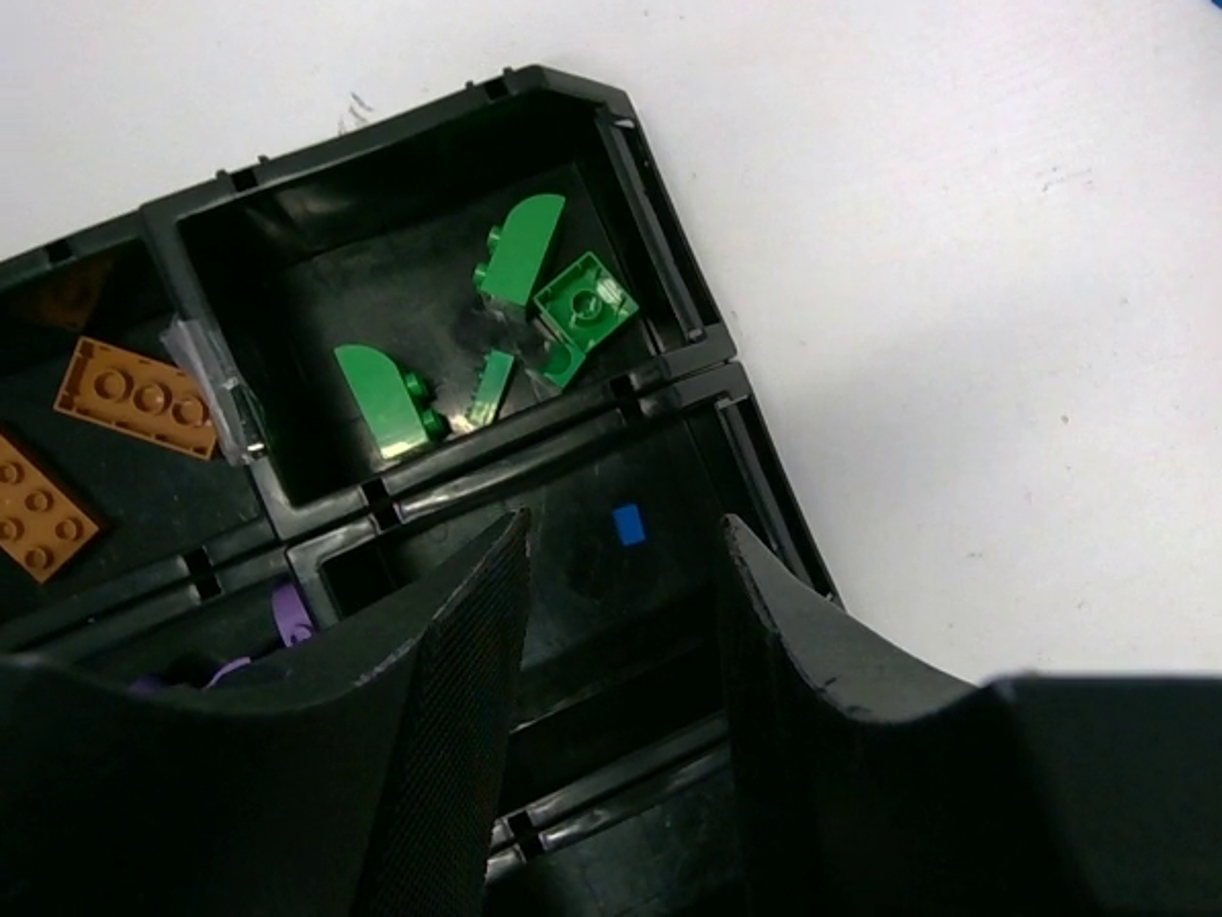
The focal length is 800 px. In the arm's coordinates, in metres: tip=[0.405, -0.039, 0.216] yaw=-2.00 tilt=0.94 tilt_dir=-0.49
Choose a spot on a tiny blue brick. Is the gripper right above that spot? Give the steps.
Tiny blue brick: at (629, 527)
Spot straight below the gripper: (605, 496)
Error right in the image ≈ 0.010 m
Error up in the image ≈ -0.013 m
Image right, in the arm's axes = (cos(yaw), sin(yaw)) = (cos(-2.00), sin(-2.00)) = (-0.416, -0.909)
Image up, in the arm's axes = (-sin(yaw), cos(yaw)) = (0.909, -0.416)
Move = error right × image right + error up × image up = 0.010 × (-0.416, -0.909) + (-0.013) × (0.909, -0.416) = (-0.016, -0.004) m
New position = tip + move = (0.405, -0.039) + (-0.016, -0.004) = (0.389, -0.043) m
Length of the move = √((-0.016)² + (-0.004)²) = 0.016 m
Lined up (within 0.02 m)? 0.016 < 0.02, so yes
